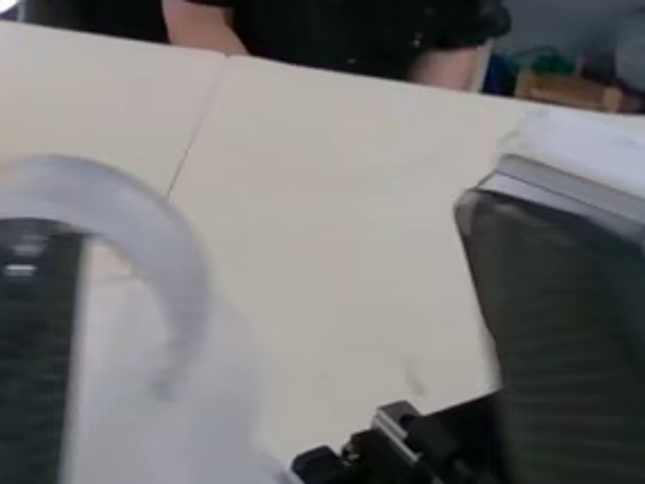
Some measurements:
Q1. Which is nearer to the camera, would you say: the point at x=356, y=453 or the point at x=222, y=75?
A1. the point at x=356, y=453

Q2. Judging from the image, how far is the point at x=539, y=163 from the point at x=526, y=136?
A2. ~0.008 m

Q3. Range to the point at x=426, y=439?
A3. ~0.174 m

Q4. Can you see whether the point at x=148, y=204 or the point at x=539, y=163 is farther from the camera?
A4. the point at x=539, y=163

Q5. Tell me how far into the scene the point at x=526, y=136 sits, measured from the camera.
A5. ~0.169 m

